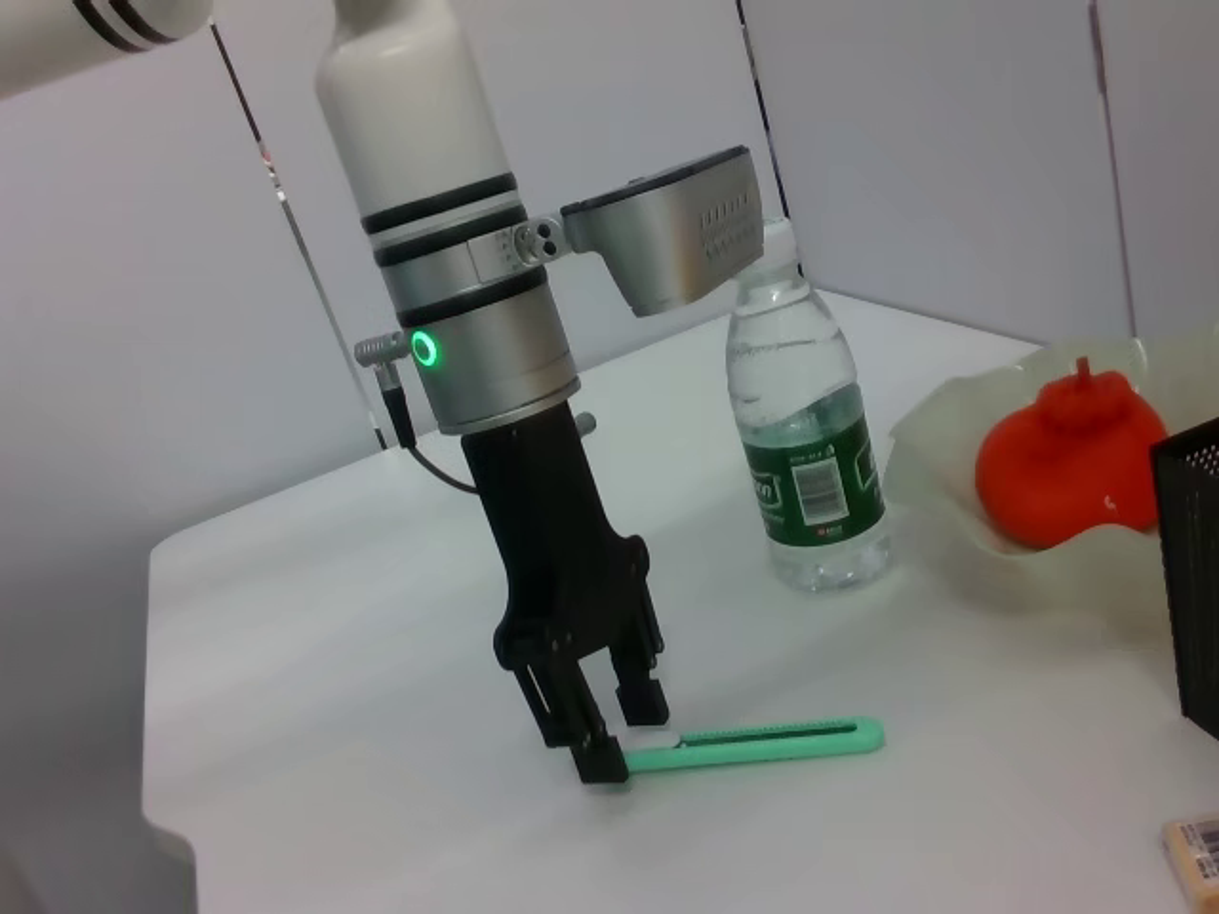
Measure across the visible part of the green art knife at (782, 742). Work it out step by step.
Actual size ~ 10.5 cm
Endpoints: (625, 759), (883, 732)
Apparent size = sqrt((883 - 625)**2 + (759 - 732)**2) = 259 px
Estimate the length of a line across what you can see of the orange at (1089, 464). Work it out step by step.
Actual size ~ 8.7 cm
Endpoints: (1003, 535), (1155, 411)
Apparent size = sqrt((1155 - 1003)**2 + (535 - 411)**2) = 196 px
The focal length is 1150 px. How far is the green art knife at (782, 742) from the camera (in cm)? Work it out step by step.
Distance = focal length * actual size / apparent size = 1150 * 10.5 / 259 = 46.6 cm
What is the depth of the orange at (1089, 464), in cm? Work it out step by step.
Distance = focal length * actual size / apparent size = 1150 * 8.7 / 196 = 51.0 cm
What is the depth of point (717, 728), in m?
0.489
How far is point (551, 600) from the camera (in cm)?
42.8
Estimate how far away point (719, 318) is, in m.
1.036
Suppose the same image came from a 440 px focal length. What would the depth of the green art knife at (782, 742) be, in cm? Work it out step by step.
Distance = focal length * actual size / apparent size = 440 * 10.5 / 259 = 17.8 cm
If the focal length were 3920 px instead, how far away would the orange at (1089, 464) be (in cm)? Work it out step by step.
Distance = focal length * actual size / apparent size = 3920 * 8.7 / 196 = 174.0 cm
